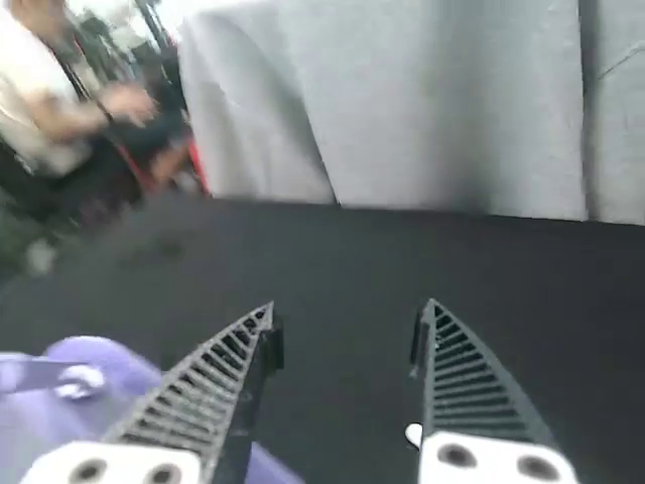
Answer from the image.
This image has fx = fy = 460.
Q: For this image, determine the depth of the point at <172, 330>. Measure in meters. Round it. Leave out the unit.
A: 0.41
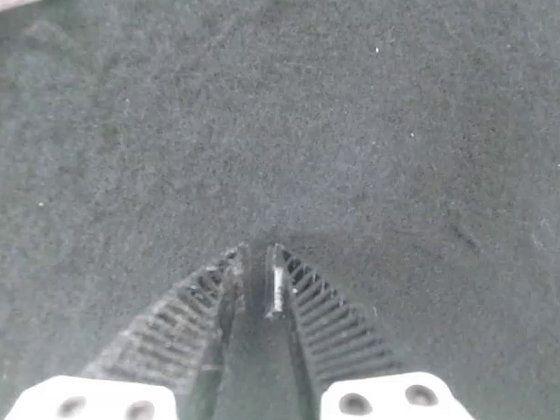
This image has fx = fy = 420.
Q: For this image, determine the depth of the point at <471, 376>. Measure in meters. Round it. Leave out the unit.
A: 0.16
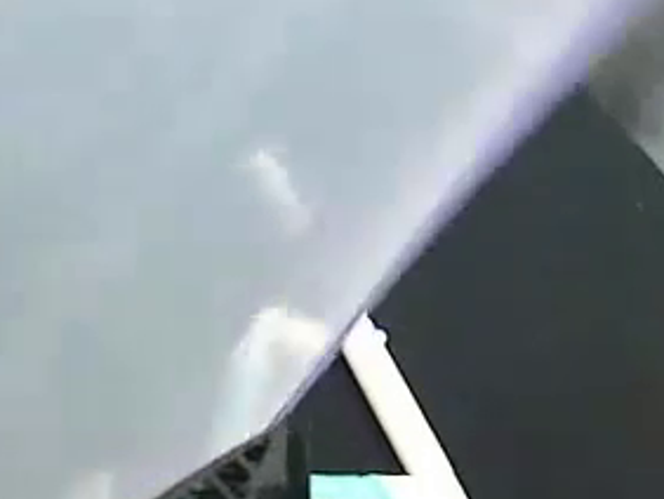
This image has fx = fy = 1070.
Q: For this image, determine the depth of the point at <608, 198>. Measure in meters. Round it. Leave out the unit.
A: 0.44
